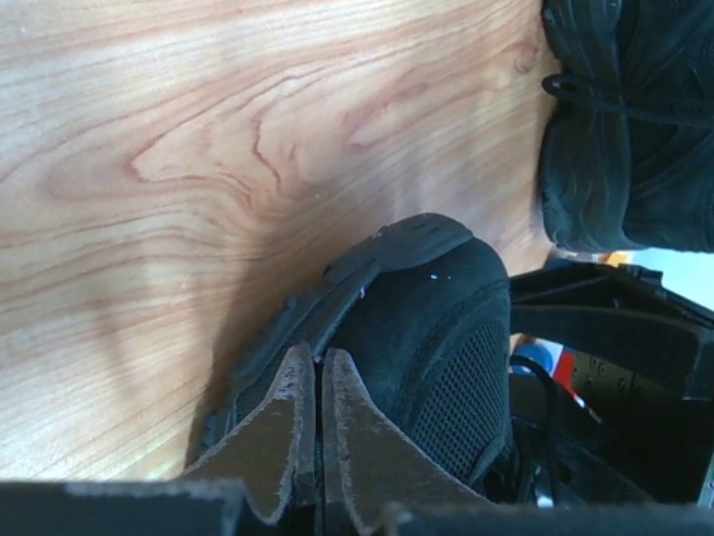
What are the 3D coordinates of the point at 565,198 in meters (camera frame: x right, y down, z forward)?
(0.116, -0.039, 0.368)

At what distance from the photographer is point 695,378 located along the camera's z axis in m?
0.206

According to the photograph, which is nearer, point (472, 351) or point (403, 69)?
point (472, 351)

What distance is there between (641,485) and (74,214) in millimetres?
200

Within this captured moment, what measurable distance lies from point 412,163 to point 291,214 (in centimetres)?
6.9

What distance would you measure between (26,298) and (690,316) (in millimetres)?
213

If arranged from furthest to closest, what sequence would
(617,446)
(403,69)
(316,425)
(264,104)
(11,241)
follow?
(617,446)
(403,69)
(264,104)
(11,241)
(316,425)

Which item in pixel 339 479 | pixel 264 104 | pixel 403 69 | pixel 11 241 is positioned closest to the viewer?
pixel 339 479

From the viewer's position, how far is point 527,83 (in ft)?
1.036

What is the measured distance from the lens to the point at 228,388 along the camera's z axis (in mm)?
182

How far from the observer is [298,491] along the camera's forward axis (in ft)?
0.236

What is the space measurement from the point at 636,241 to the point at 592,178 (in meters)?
0.055

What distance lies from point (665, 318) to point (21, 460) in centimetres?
19.9

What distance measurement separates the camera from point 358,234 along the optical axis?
23.2cm

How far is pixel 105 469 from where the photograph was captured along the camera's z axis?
0.166m

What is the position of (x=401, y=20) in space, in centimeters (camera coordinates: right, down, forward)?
(1.4, -8.0, 21.1)

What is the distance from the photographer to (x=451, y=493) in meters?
0.073

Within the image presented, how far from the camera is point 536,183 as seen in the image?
0.378 m

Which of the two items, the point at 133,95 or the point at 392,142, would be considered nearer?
the point at 133,95

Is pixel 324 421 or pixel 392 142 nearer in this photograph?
pixel 324 421

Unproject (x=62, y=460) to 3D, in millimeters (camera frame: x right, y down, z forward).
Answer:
(-72, 47, 153)

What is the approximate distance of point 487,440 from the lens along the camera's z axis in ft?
0.642

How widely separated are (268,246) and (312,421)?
0.100 meters
